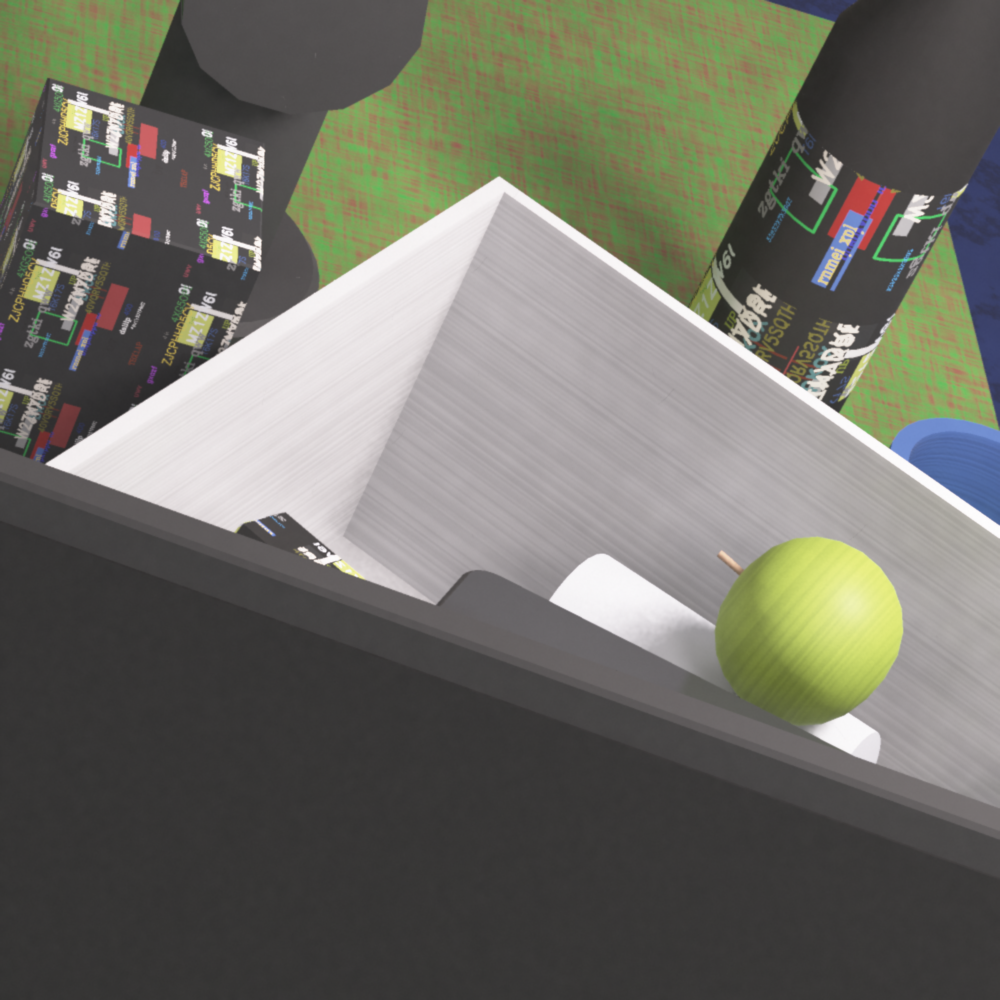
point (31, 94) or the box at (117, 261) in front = box at (117, 261)
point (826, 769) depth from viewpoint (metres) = 0.65
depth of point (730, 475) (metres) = 1.32
